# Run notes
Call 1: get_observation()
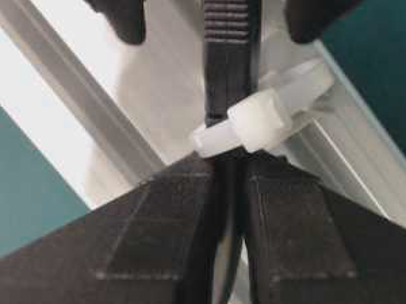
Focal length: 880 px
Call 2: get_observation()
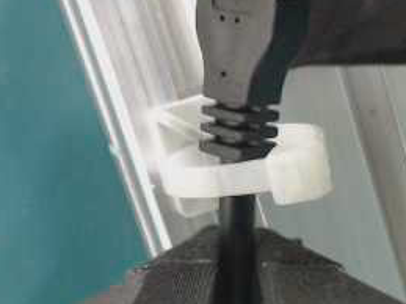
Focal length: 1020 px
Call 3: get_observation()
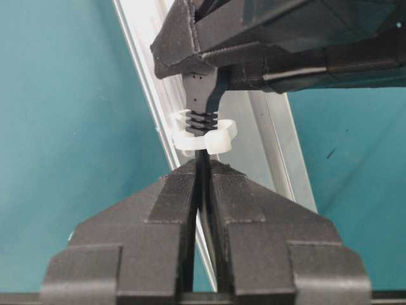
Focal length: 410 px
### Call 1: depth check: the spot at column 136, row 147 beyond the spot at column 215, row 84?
Yes.

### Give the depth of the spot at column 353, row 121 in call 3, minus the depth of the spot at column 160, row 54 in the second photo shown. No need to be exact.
2 inches.

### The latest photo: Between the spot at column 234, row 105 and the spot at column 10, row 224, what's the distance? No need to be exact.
5 inches.

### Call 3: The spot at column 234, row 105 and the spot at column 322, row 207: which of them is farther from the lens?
The spot at column 322, row 207.

